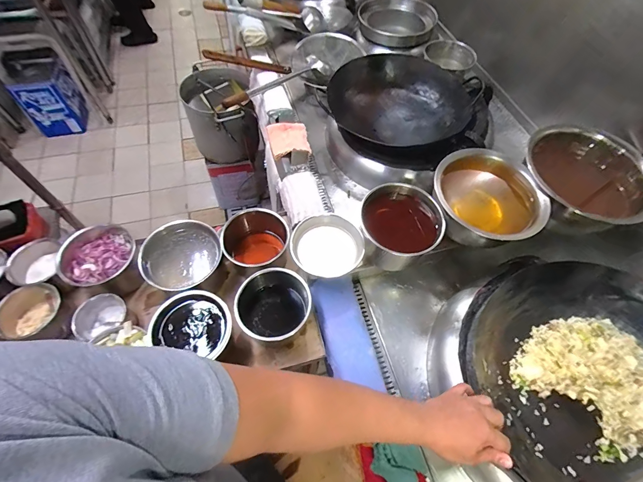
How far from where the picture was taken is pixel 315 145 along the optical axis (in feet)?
3.643

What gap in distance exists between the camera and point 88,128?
7.141ft

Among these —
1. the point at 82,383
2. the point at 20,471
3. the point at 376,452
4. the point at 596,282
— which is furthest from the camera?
the point at 596,282

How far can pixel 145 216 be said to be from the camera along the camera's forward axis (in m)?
1.854

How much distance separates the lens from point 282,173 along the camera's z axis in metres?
0.942

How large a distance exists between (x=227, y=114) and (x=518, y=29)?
1.104 meters

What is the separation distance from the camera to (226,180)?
1.633 metres

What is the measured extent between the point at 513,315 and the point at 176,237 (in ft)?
2.510

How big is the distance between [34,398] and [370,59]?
110.3 centimetres

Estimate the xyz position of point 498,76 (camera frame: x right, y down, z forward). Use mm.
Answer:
(695, -644, 1249)

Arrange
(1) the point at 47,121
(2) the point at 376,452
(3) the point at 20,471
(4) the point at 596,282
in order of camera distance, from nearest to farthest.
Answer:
1. (3) the point at 20,471
2. (2) the point at 376,452
3. (4) the point at 596,282
4. (1) the point at 47,121

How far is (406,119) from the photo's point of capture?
105.3cm

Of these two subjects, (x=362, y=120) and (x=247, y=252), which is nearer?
(x=247, y=252)

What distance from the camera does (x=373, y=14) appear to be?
1283 millimetres

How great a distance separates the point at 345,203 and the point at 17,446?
0.898m

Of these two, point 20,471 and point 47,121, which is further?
point 47,121

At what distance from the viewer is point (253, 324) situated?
0.709 meters

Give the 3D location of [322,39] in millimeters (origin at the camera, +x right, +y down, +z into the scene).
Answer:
(3, -771, 1216)

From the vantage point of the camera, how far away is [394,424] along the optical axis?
40.9 centimetres

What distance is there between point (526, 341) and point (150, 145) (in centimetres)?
227.6

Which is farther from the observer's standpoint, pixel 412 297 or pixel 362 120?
pixel 362 120

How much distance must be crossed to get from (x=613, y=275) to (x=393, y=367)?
48.1cm

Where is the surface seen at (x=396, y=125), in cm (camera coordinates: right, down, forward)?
(25.0, -38.3, 105.7)
